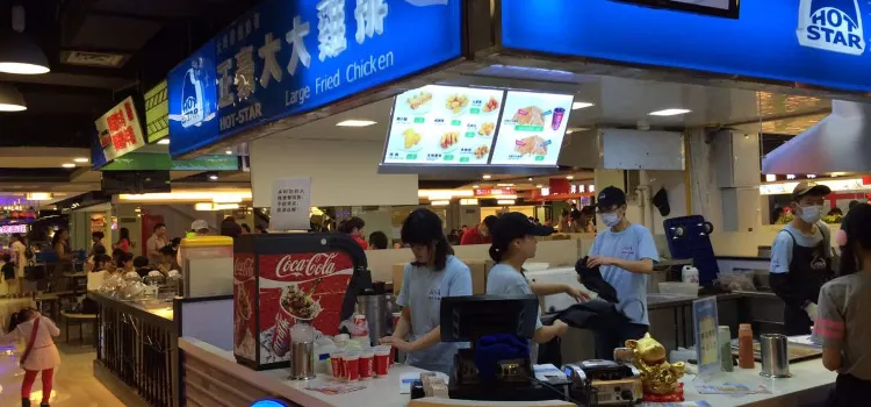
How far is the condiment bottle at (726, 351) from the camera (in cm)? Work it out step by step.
Opposite edges: (722, 325), (727, 371)
Physical size ≈ 18.7 cm
Size in pixels = √((727 − 722)² + (371 − 325)²) = 46 px
Focal length ≈ 720 px
Depth = focal length × physical size / size in pixels = 720 × 18.7 / 46 = 292.7 cm
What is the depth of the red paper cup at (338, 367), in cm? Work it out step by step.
Opposite edges: (335, 352), (338, 378)
Physical size ≈ 10.0 cm
Size in pixels = √((338 − 335)² + (378 − 352)²) = 26 px
Depth = focal length × physical size / size in pixels = 720 × 10.0 / 26 = 276.9 cm
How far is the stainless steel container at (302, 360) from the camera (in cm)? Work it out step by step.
Opposite edges: (303, 342), (302, 380)
Physical size ≈ 15.0 cm
Size in pixels = √((303 − 302)² + (380 − 342)²) = 38 px
Depth = focal length × physical size / size in pixels = 720 × 15.0 / 38 = 284.2 cm
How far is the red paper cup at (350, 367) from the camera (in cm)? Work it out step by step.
Opposite edges: (350, 354), (351, 381)
Physical size ≈ 10.3 cm
Size in pixels = √((351 − 350)² + (381 − 354)²) = 27 px
Depth = focal length × physical size / size in pixels = 720 × 10.3 / 27 = 274.7 cm
